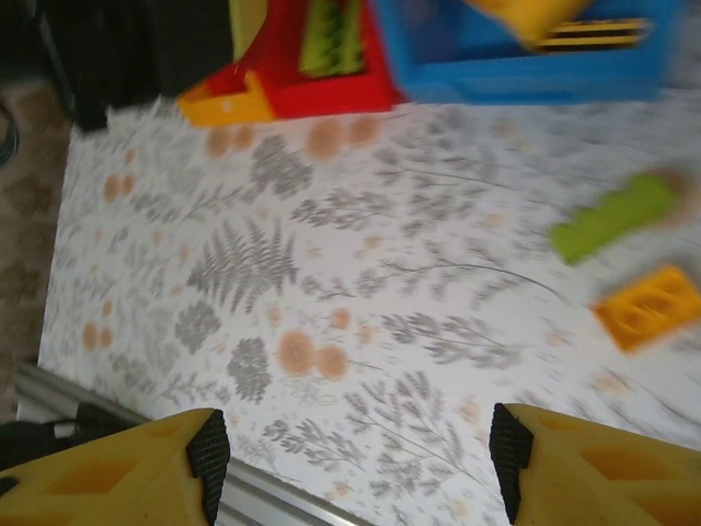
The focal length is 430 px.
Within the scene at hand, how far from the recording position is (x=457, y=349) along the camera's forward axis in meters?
0.307

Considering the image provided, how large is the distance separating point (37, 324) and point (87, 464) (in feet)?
2.633

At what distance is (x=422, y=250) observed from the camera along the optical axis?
328 mm

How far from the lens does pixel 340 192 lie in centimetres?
37.5

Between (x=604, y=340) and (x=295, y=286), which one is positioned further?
(x=295, y=286)

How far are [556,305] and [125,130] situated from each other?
1.883 ft

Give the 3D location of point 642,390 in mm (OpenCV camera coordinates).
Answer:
(168, 74, 246)

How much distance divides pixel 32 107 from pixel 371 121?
62.6 cm

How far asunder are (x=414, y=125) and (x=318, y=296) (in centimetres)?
16.4

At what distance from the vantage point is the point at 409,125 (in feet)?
1.131

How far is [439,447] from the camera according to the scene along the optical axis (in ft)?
1.006

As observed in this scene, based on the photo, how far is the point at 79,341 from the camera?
591 mm

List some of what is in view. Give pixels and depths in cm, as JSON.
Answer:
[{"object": "green brick", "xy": [613, 217], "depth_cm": 23.5}, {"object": "orange brick", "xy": [648, 308], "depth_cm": 23.3}, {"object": "desk", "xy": [330, 275], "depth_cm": 37.2}]

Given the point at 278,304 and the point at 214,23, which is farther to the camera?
the point at 278,304

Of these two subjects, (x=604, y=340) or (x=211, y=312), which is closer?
(x=604, y=340)

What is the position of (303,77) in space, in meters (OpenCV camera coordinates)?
(-0.045, -0.169, 0.388)

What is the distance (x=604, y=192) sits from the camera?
0.266 meters

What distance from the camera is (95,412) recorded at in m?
0.543
